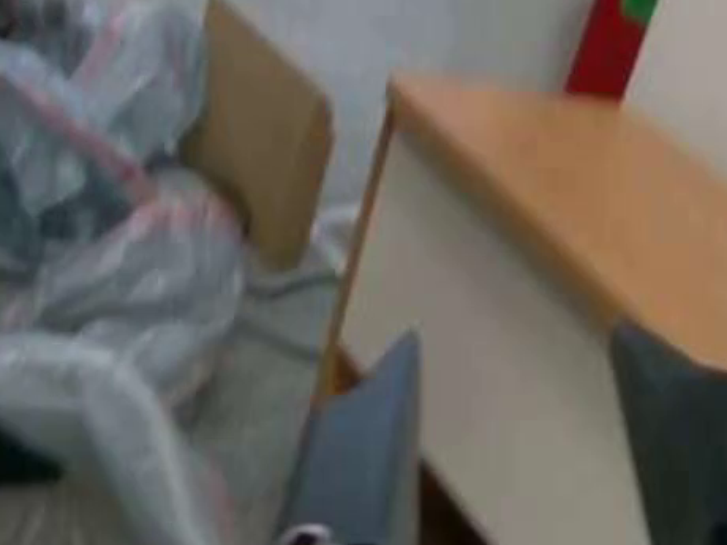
checking depth order, the surface at (288, 360) or the surface at (323, 242) nearer the camera?

surface at (288, 360)

Distance of the surface at (323, 242) relative to the surface at (553, 209)? I need it in cm. Just the number.

87.0

From the camera's point of view, which is nearer: the surface at (8, 161) or the surface at (81, 515)?

surface at (81, 515)

What is the distance between the camera and the surface at (184, 71)? I need it in cm. Just the number.

114.2

Depth reading at the surface at (553, 209)? I need it in cm. Just the number.

46.1

Depth reading at the surface at (133, 40)? I need it in cm. Just the number.

110.0

